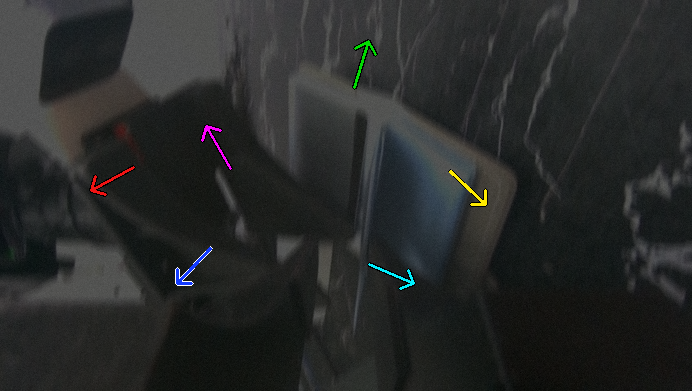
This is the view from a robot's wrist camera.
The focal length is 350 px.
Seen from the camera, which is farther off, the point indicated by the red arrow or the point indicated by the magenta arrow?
The point indicated by the magenta arrow.

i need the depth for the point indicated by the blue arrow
6.8in.

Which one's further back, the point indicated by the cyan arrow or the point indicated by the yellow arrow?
The point indicated by the yellow arrow.

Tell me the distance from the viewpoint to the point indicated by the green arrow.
7.1in.

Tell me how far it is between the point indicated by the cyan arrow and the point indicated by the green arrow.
5.4in.

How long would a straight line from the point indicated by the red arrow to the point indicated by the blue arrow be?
2.4in.

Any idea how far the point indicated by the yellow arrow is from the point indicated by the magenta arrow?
6.0in.

